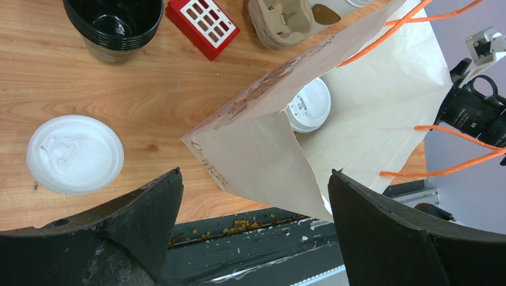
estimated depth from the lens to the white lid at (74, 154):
29.1 centimeters
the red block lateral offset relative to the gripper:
left 9.0 centimeters
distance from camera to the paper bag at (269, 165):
22.5 centimeters
